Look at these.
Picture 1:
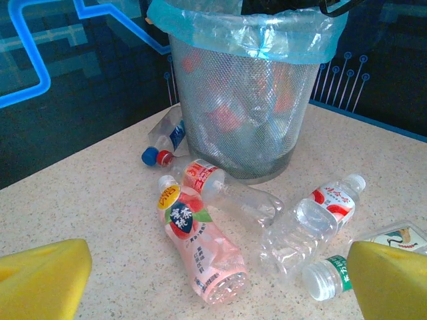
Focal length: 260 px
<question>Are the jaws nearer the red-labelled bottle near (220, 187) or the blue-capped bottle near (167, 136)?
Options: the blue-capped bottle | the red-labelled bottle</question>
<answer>the red-labelled bottle</answer>
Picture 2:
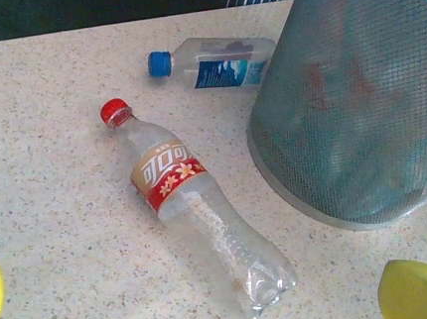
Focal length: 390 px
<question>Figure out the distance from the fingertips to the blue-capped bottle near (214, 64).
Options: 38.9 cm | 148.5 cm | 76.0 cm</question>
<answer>38.9 cm</answer>
